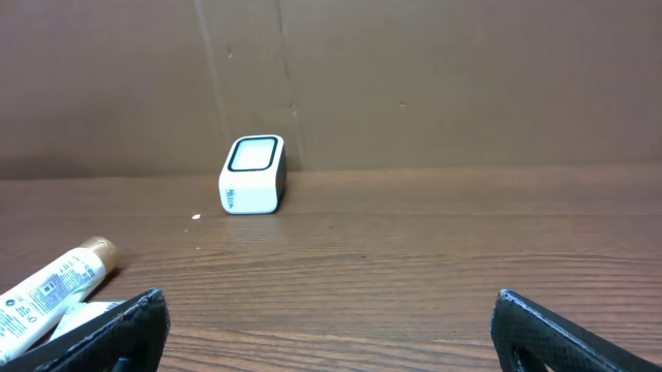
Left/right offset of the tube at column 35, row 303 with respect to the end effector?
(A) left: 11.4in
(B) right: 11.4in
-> A
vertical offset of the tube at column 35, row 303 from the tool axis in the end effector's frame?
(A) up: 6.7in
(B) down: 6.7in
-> B
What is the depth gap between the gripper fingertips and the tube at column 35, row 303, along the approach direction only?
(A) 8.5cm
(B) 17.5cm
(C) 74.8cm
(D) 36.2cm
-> B
